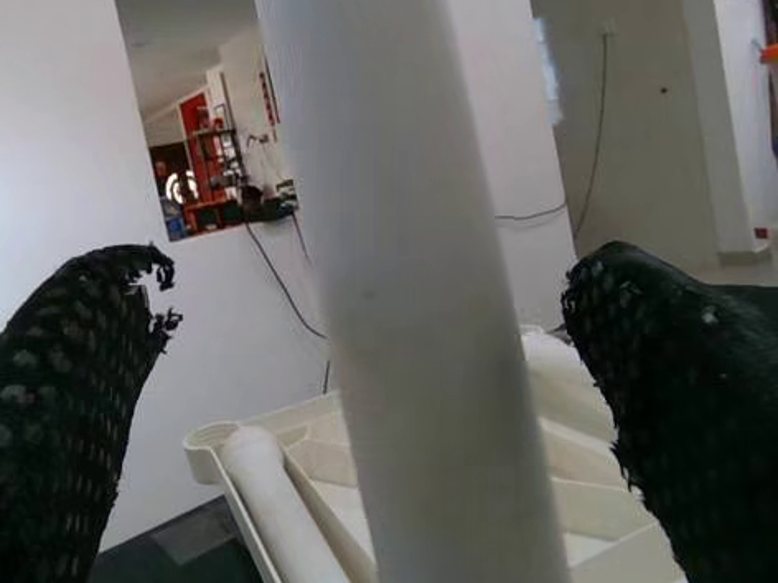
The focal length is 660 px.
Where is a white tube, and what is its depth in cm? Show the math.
Position in the image: (294, 549)
Endpoints: (265, 547), (313, 522)
Size in the image = sqrt((313 - 265)^2 + (547 - 522)^2) = 54 px
True size: about 3.0 cm
Distance from the camera = focal length * true size / size in the image = 660 * 3.0 / 54 = 36.7 cm
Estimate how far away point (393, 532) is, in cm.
9.2
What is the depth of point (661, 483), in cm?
7.6
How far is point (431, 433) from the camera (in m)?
0.09
